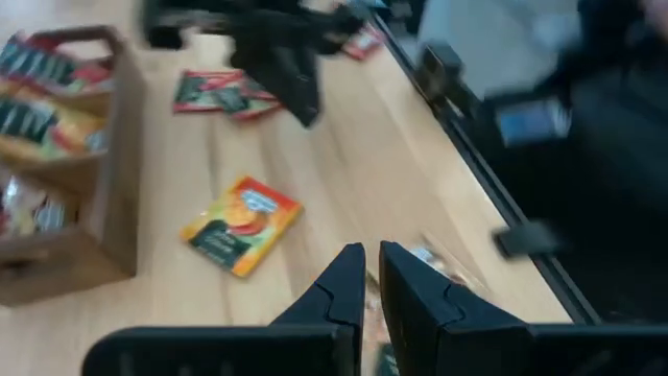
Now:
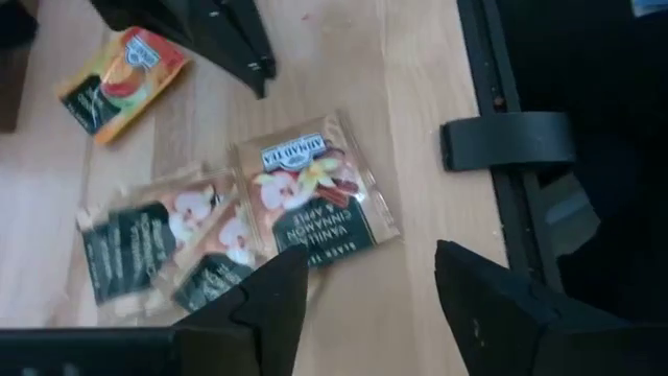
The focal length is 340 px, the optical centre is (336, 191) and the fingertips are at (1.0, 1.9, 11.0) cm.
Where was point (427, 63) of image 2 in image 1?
[464, 197]
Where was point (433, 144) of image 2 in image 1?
[490, 244]
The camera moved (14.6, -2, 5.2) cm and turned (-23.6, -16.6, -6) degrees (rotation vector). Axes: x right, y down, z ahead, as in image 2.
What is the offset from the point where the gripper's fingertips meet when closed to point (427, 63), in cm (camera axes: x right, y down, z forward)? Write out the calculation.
Match in image 1: (464, 197)
Lens distortion: small
Without the rotation = (464, 197) rotated by (23.6, 16.6, 6) degrees = (620, 60)
Parallax in x = 620 - 427 = 193 px
Pixels from centre = 620 - 336 = 284 px
Depth = (focal length * move right - pixels from centre * move ahead) / parallax = (340 * 14.6 - 284 * 5.2) / 193 = (4964 - 1476.8) / 193 = 3487.2 / 193 = 18.1 cm
Right of the camera = (x - centre x) * depth / focal length = (427 - 336) * 18.1 / 340 = 4.8 cm
Down from the camera = (y - centre y) * depth / focal length = (63 - 191) * 18.1 / 340 = -6.8 cm
From the fingertips = (right, down, depth) - fingertips = (4.8, -6.8, 18.1) - (1.0, 1.9, 11.0) = (3.8, -8.7, 7.1) cm
If I closed now, would that point be between the fingertips? no
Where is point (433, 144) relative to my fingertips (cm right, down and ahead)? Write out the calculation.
Match in image 1: (490, 244)
Lens distortion: small
Without the rotation = (490, 244) rotated by (23.6, 16.6, 6) degrees = (635, 123)
Parallax in x = 635 - 433 = 202 px
Pixels from centre = 635 - 336 = 299 px
Depth = (focal length * move right - pixels from centre * move ahead) / parallax = (340 * 14.6 - 299 * 5.2) / 202 = (4964 - 1554.8) / 202 = 3409.2 / 202 = 16.9 cm
Right of the camera = (x - centre x) * depth / focal length = (433 - 336) * 16.9 / 340 = 4.8 cm
Down from the camera = (y - centre y) * depth / focal length = (144 - 191) * 16.9 / 340 = -2.3 cm
From the fingertips = (right, down, depth) - fingertips = (4.8, -2.3, 16.9) - (1.0, 1.9, 11.0) = (3.8, -4.2, 5.9) cm
If I closed now, would that point be between the fingertips? no
